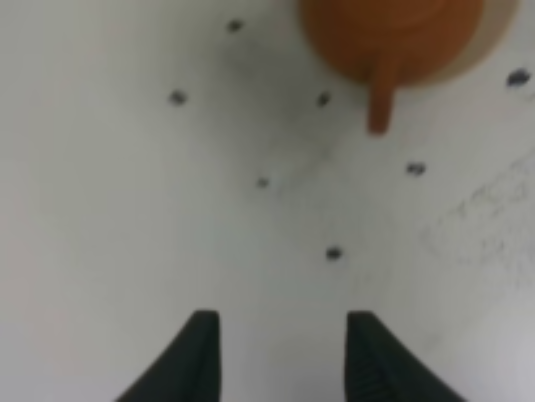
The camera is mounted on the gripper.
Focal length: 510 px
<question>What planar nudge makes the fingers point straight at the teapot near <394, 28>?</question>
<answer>2.5 inches right / 2.2 inches up</answer>
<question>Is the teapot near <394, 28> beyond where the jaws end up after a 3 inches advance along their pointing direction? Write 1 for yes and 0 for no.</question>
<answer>1</answer>
